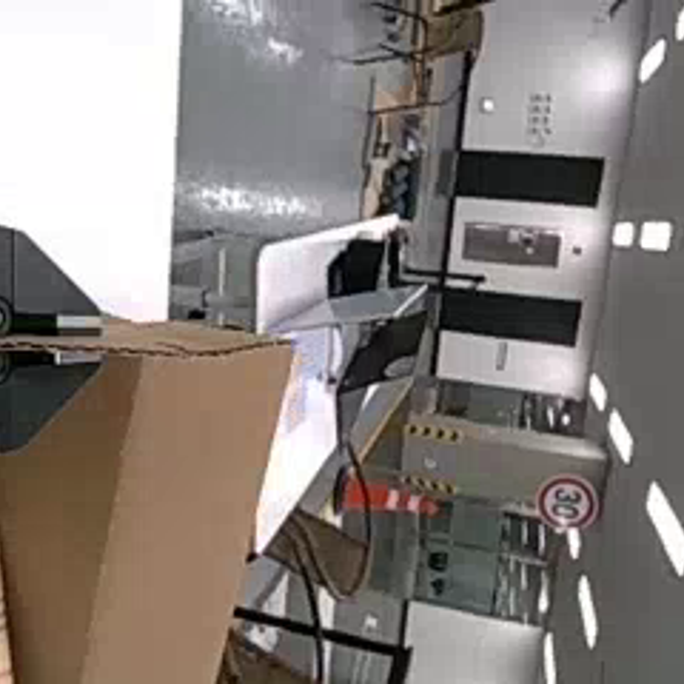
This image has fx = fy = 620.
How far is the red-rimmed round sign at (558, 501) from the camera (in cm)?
480.5
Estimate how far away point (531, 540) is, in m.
11.367
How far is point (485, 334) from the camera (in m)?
10.480
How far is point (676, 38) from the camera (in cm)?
697.4
